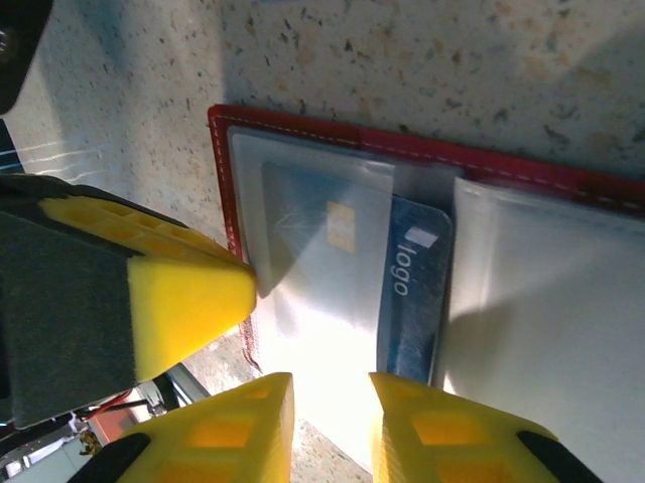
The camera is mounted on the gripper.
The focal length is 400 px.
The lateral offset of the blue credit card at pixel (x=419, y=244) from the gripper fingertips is 18 millimeters right.
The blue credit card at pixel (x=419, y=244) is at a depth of 80 millimeters.
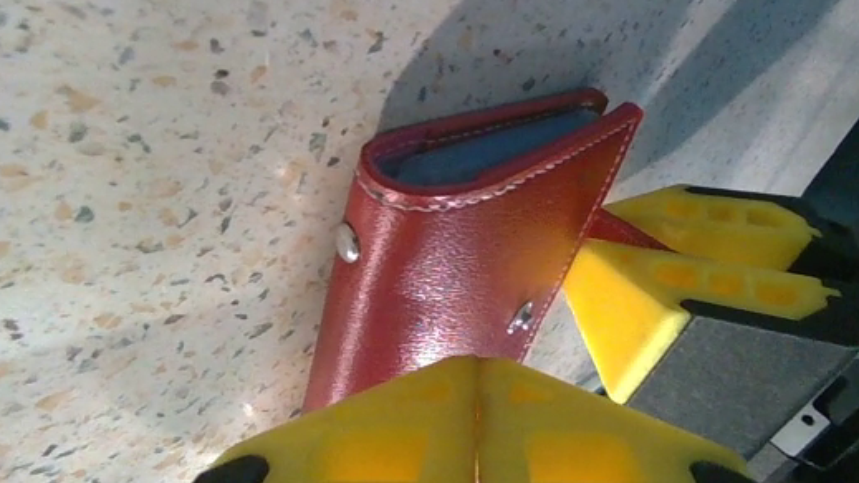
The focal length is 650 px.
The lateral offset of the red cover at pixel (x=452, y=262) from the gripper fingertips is 5 millimeters left.
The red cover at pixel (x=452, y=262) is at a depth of 116 millimeters.
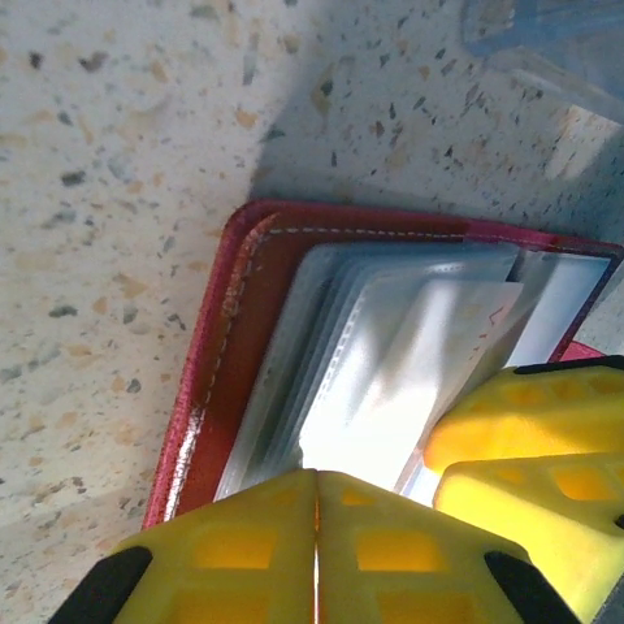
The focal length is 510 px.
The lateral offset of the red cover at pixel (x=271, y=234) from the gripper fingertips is 6 millimeters left.
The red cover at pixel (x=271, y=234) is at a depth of 65 millimeters.
